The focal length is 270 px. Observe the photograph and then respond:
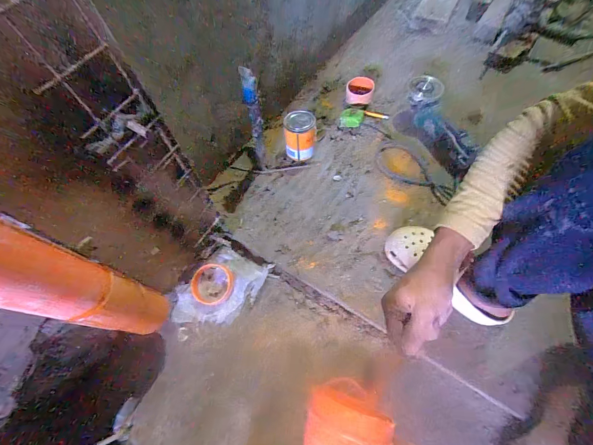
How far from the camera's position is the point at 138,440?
1.771 ft

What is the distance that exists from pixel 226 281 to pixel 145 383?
30.8 cm

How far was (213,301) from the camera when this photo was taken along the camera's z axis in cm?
61.0

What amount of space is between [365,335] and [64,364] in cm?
65.5

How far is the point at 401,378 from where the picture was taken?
55.0 centimetres

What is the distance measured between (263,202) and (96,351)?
0.521 m

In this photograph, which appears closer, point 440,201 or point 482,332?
point 482,332

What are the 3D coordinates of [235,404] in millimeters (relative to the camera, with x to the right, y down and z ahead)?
(-119, 358, 540)

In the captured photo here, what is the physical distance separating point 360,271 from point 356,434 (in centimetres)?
39.6

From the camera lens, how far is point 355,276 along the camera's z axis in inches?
24.47

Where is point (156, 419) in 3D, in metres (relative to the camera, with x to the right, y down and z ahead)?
(-0.281, 0.396, 0.550)

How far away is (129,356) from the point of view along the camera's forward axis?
0.655 metres

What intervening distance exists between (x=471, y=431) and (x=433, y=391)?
7.9 centimetres

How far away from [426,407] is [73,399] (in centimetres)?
72.5

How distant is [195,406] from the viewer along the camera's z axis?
1.807 feet

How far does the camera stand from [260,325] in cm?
60.0

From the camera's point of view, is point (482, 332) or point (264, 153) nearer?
point (482, 332)

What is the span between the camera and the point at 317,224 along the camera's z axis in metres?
0.691

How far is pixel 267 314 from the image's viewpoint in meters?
0.610

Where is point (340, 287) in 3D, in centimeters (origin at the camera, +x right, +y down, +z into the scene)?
(9.8, 14.6, 61.7)

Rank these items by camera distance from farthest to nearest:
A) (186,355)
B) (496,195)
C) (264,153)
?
(264,153) > (186,355) > (496,195)

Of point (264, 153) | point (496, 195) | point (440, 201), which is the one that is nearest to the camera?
point (496, 195)

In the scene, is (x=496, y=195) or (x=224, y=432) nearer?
(x=496, y=195)
